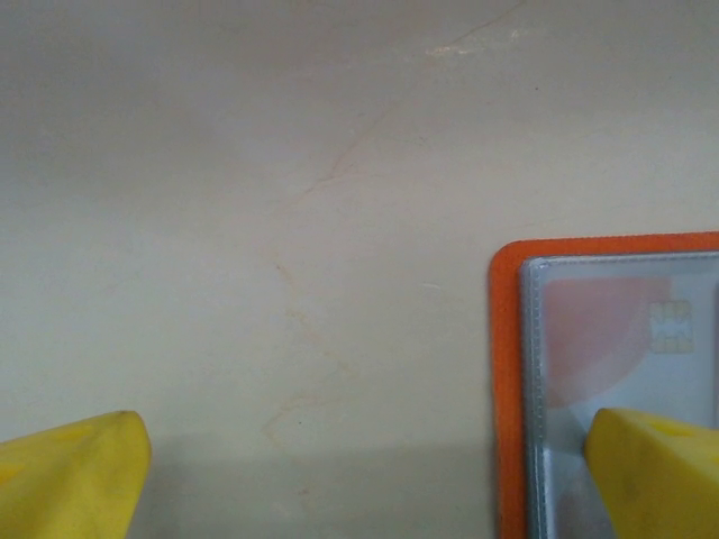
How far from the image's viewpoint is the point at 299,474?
0.351 feet

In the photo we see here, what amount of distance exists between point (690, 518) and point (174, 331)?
0.108 meters

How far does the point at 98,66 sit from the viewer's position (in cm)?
11.4

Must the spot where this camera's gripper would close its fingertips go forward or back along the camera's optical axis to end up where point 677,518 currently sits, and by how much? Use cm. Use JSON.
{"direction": "back", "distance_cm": 2.5}

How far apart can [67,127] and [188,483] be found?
0.097 m

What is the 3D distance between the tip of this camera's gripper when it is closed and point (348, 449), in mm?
16

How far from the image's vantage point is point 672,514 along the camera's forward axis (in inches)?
2.76

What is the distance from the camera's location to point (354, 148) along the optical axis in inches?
4.23

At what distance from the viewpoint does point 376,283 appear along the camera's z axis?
0.349 ft

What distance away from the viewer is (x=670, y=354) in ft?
0.325

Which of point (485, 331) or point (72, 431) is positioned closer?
point (72, 431)

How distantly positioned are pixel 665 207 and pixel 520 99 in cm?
4.2

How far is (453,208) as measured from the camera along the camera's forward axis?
105 millimetres

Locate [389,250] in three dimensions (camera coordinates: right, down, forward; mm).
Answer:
(7, -4, 106)

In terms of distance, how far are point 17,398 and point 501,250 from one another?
129mm

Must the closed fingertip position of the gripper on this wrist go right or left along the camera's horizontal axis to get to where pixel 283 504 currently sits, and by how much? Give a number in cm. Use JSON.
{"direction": "left", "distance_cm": 2.0}

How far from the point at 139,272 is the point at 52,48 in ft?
0.209

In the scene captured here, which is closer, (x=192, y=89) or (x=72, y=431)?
(x=72, y=431)

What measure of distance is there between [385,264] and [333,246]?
0.014 meters

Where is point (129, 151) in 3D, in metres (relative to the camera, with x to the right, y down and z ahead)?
(-0.059, -0.030, 0.112)

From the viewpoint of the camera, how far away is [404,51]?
107mm

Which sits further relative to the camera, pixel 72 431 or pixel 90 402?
pixel 90 402

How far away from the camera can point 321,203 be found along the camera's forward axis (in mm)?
108

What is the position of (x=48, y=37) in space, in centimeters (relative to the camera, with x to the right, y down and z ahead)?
(-8.2, -6.1, 11.5)

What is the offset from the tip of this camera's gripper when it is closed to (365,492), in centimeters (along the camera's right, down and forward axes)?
(0.0, 1.9, 1.2)
